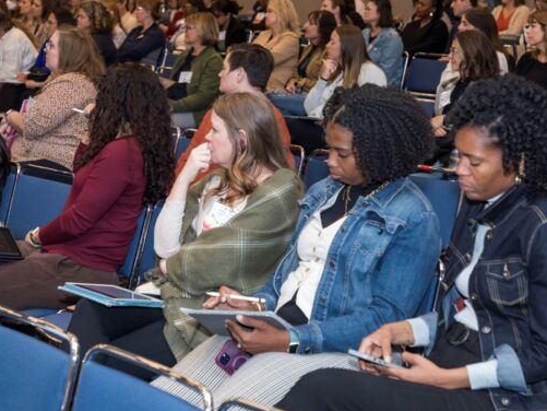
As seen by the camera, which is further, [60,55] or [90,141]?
[60,55]

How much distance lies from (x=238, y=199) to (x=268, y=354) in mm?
708

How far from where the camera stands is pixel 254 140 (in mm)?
3169

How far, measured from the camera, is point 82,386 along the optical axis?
2226 mm

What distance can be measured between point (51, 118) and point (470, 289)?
116 inches

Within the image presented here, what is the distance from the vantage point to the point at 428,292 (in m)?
2.85

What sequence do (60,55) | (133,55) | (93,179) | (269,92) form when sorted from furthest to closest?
(133,55), (269,92), (60,55), (93,179)

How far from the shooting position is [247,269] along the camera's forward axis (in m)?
3.05

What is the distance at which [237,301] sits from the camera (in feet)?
9.36

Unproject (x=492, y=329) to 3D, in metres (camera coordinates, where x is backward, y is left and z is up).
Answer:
(-2.35, -0.54, -0.31)

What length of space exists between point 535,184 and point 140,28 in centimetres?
796

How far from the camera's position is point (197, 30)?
701 centimetres

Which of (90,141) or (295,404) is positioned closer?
(295,404)

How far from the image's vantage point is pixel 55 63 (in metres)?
5.23

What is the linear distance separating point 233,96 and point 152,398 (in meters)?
1.41

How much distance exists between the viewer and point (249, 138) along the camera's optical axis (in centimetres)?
317

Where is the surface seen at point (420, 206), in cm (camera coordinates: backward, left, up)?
(-267, -42, 0)

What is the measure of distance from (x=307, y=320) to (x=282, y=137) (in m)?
0.77

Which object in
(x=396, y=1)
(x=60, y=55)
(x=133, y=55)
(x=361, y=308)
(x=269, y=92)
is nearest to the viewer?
(x=361, y=308)

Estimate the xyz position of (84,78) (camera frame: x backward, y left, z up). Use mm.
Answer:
(-4939, 987, 665)

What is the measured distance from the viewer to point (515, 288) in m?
2.31

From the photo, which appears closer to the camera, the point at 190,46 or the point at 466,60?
the point at 466,60

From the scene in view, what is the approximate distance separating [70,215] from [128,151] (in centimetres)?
33
